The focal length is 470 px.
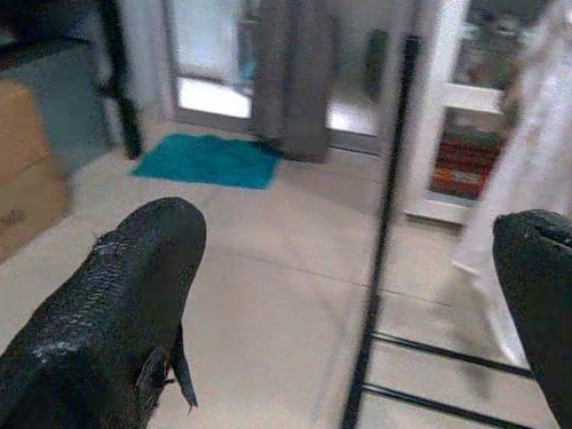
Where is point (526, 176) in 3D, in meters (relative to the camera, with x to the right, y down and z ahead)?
(0.358, -0.056, 0.670)

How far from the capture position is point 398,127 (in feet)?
2.335

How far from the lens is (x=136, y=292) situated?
0.229 feet

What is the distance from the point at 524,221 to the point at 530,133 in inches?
26.27

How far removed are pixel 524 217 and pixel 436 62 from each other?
1.135 metres

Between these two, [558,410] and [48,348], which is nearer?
[48,348]

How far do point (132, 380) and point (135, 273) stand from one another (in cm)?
1.5

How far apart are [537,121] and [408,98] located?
18.7cm

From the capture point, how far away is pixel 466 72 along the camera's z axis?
1.145 metres

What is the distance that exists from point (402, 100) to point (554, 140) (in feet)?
0.714

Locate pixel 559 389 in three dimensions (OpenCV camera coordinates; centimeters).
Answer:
(5.1, 3.3, 8.5)

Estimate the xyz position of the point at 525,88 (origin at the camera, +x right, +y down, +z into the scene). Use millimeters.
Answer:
(392, -206, 728)

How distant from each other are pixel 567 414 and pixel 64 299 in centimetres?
8.5

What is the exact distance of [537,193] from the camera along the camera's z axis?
64.5 centimetres

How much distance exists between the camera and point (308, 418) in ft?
3.045

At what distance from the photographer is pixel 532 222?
89 mm

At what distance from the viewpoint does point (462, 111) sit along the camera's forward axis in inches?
46.74

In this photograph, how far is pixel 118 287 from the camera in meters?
0.068

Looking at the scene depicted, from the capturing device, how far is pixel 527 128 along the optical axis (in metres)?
0.670
